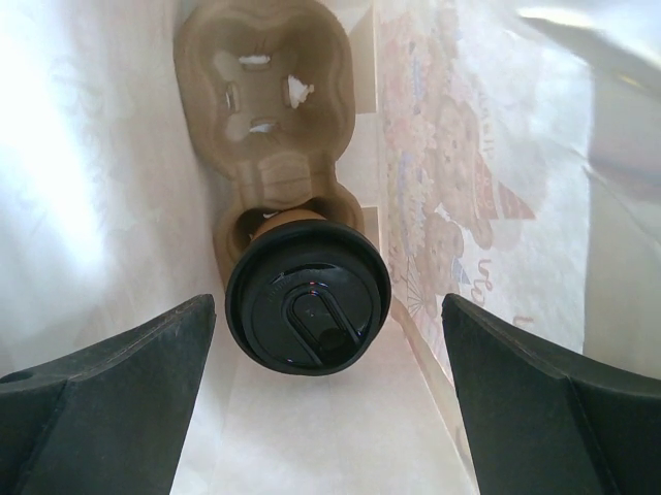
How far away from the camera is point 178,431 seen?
0.116m

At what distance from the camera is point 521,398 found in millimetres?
88

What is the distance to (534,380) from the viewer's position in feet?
0.270

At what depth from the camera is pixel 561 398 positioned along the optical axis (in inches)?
2.84

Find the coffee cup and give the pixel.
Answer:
(309,309)

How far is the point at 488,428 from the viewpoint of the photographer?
0.349ft

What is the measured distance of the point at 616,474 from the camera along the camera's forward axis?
0.062 m

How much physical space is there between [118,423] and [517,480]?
0.088 meters

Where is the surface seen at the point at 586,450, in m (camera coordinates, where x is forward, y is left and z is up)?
(0.065, -0.042, -0.032)

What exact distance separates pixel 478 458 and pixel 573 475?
47 millimetres

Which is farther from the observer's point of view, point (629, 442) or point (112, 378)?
point (112, 378)

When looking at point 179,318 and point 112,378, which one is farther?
point 179,318

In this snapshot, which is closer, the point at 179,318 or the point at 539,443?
the point at 539,443

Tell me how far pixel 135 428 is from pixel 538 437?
87mm

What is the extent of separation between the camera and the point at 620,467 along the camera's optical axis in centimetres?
6.1

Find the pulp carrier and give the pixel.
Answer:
(268,62)

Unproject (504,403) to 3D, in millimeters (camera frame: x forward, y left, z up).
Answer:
(96, -41, -36)

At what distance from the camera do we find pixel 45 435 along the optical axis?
0.206 ft

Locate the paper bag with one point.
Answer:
(466, 186)

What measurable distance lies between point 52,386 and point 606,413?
3.49 inches
